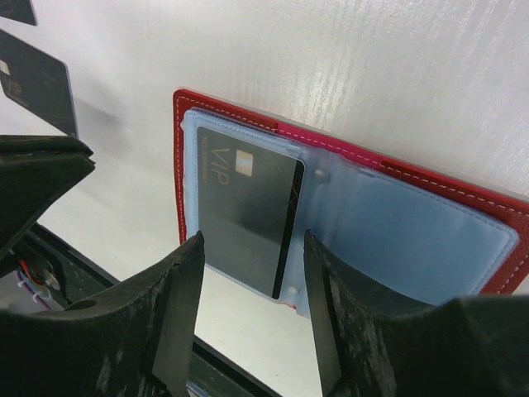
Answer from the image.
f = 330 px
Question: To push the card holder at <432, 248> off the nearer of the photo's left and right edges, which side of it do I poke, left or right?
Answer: left

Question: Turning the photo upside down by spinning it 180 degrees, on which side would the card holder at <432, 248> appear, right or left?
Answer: left

